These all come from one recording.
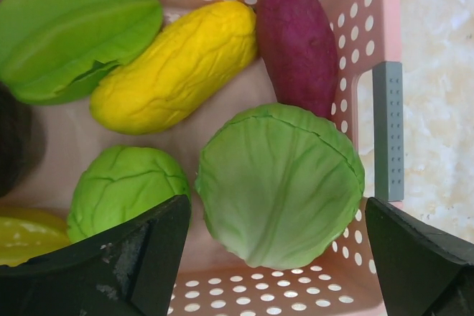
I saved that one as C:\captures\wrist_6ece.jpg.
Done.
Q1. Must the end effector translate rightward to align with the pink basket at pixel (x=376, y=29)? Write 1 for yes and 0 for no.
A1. 1

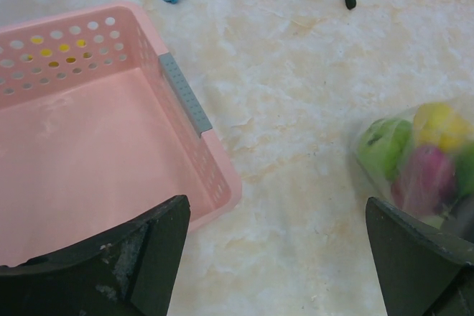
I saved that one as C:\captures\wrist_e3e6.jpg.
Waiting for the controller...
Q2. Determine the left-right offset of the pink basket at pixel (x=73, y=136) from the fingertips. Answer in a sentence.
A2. My estimate is 19.8 centimetres left.

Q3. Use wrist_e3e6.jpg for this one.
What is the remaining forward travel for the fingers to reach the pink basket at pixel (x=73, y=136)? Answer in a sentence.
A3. It's 13.4 centimetres.

